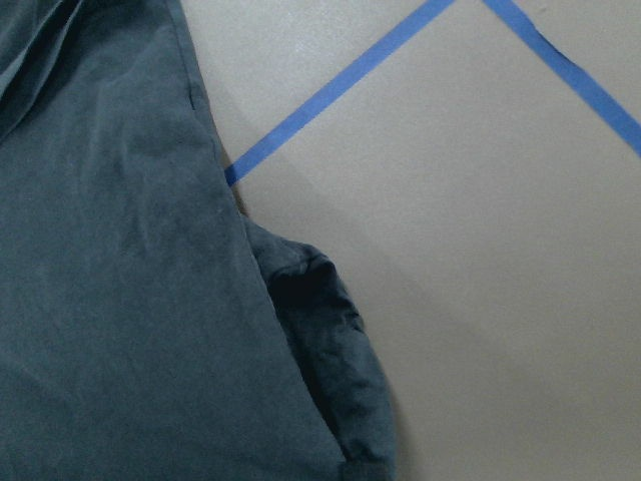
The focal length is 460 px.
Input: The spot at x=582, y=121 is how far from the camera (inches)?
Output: 8.4 in
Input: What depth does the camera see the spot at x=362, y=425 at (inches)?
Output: 7.9 in
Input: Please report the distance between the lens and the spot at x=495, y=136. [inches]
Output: 8.7 in
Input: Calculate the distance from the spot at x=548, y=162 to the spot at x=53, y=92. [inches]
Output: 10.6 in
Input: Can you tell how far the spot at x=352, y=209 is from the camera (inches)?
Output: 9.0 in
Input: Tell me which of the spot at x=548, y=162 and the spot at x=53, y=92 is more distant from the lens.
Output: the spot at x=53, y=92
